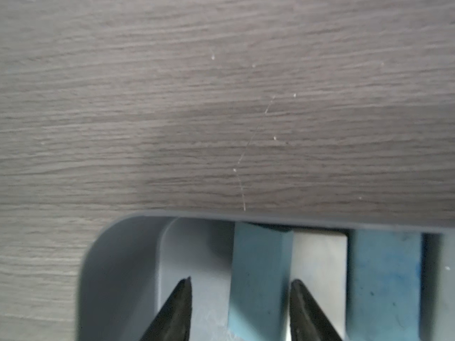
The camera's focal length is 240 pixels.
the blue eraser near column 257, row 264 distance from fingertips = 1.1 centimeters
